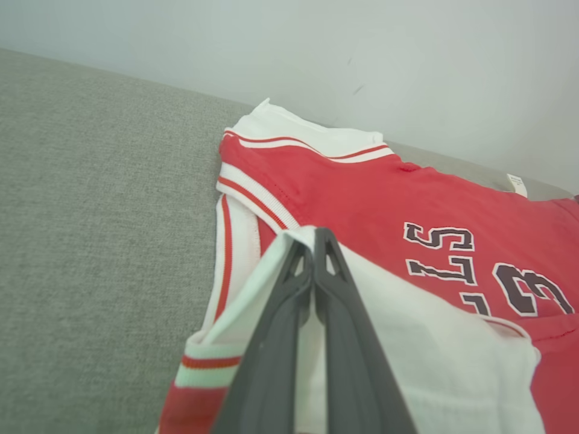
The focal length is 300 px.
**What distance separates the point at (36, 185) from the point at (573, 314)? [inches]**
14.5 inches

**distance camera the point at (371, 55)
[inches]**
17.4 inches

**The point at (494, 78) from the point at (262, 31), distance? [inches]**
15.7 inches

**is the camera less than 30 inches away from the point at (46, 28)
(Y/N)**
Y

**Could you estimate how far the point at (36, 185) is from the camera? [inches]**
6.2 inches

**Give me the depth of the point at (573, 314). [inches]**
8.0 inches

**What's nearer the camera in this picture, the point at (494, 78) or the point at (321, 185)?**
the point at (321, 185)

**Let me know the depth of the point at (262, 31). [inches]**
16.0 inches

